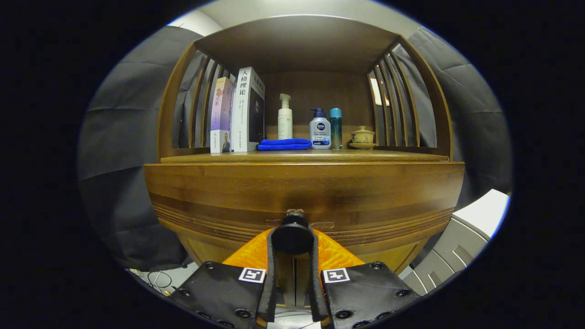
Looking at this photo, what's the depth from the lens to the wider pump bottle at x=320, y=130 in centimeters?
41.2 cm

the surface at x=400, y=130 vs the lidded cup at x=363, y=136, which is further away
the lidded cup at x=363, y=136

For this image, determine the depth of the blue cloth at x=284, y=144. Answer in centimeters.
37.5 cm

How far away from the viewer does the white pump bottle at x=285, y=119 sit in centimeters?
41.7 cm

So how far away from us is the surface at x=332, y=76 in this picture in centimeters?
47.3 cm

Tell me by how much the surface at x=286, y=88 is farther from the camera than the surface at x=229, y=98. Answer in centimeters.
16.1 cm

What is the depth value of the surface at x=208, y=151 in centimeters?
36.7 cm

